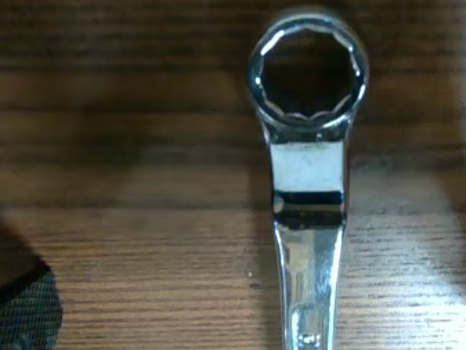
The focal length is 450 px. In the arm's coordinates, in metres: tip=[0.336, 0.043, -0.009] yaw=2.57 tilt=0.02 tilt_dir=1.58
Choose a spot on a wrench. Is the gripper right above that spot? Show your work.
Wrench: pixel (304, 139)
Going straight down, the gripper lands at: (274, 295)
Offset right in the picture: about 0.005 m
Offset up in the picture: about 0.040 m
Picture right, in the arm's axes = (cos(yaw), sin(yaw)) = (cos(2.57), sin(2.57)) = (-0.841, 0.541)
Picture up, in the arm's axes = (-sin(yaw), cos(yaw)) = (-0.541, -0.841)
Move = offset right * picture right + offset up * picture up = 0.005 * (-0.841, 0.541) + 0.040 * (-0.541, -0.841) = (-0.026, -0.031) m
Goal = tip + move = (0.336, 0.043) + (-0.026, -0.031) = (0.310, 0.012) m
Length of the move = sqrt((-0.026)^2 + (-0.031)^2) = 0.040 m
Lined up (within 0.02 m)? 0.040 >= 0.02, so no
